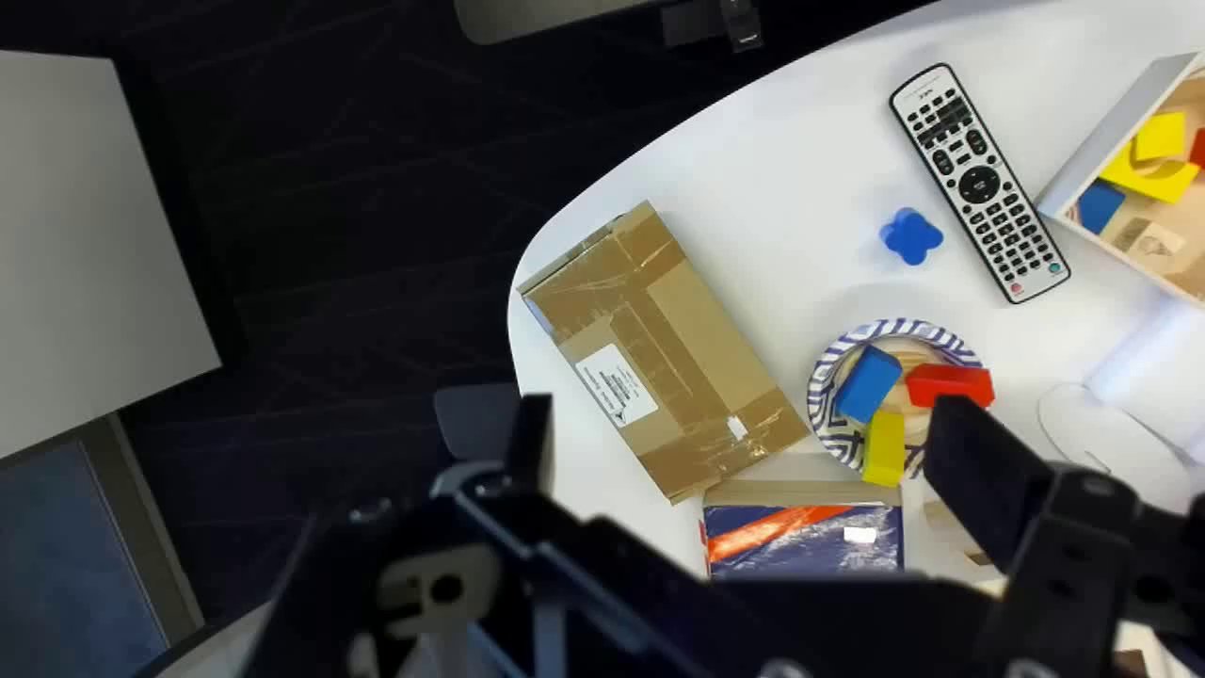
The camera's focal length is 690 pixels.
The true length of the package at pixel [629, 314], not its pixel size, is 0.257 m.
